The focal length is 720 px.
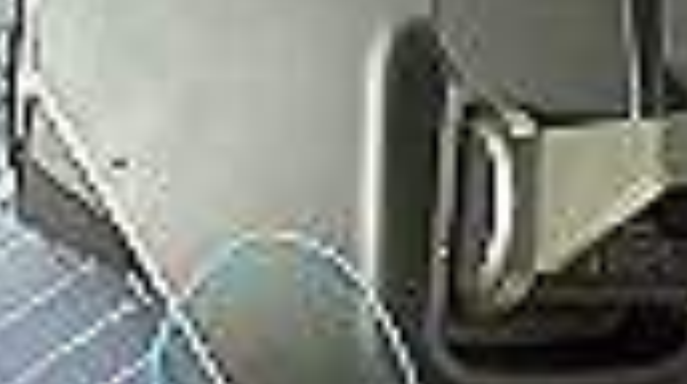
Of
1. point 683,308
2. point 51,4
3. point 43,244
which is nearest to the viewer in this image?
point 51,4

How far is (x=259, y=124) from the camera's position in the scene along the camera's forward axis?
1.374 feet

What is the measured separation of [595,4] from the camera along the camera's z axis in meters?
0.537

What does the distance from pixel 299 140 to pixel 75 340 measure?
37.9 cm

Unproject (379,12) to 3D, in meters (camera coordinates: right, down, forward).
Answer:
(0.023, -0.110, 0.445)

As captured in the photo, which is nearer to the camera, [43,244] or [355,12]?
[355,12]

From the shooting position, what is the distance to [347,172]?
430mm

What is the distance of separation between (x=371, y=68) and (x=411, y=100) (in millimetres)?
34

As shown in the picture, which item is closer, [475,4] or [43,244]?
[475,4]

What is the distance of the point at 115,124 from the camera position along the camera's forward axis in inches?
15.64

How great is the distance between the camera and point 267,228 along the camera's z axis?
16.25 inches

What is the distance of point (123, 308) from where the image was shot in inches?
27.51

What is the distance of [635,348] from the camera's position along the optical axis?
0.481 metres

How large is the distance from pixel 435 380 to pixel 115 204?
0.206m

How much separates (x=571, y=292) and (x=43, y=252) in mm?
487

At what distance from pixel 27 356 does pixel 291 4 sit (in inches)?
17.03

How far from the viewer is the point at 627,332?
1.627 feet

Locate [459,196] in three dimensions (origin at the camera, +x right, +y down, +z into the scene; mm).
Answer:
(68, 2, 413)

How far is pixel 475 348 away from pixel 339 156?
0.507 ft

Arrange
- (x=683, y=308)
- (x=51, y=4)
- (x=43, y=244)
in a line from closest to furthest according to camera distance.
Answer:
(x=51, y=4) → (x=683, y=308) → (x=43, y=244)

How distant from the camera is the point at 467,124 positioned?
0.413 meters

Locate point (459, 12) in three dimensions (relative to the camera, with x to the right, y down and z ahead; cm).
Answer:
(8.2, -12.7, 50.3)
